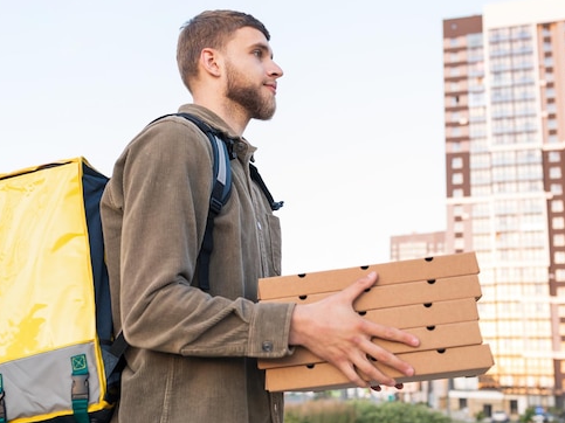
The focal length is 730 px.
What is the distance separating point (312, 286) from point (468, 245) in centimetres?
7920

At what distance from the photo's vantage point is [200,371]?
1425 millimetres

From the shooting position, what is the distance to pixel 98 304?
1521mm

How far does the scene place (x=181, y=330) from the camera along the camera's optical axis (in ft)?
4.45

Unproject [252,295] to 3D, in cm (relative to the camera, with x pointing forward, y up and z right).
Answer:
(160, -18, -7)

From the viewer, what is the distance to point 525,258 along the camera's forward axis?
257 ft

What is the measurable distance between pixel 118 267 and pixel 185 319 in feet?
0.85

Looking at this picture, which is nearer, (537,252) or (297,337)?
(297,337)

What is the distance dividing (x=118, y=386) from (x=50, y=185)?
474 mm

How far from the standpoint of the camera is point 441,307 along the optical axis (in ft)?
4.50

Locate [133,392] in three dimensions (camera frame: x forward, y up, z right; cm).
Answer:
(141, -35, -29)

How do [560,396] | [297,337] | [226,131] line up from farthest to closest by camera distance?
[560,396] > [226,131] > [297,337]

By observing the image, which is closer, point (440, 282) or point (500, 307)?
point (440, 282)

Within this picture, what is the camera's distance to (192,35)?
5.98ft

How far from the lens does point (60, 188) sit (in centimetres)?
160

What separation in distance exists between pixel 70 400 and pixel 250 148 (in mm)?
704

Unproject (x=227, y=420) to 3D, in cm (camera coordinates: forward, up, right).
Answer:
(140, -40, -11)

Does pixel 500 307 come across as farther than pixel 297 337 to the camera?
Yes

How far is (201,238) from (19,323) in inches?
17.1

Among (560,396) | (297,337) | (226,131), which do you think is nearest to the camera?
(297,337)

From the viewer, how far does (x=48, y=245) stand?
155 cm

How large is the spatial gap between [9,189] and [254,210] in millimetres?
558

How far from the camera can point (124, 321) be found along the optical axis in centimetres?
141
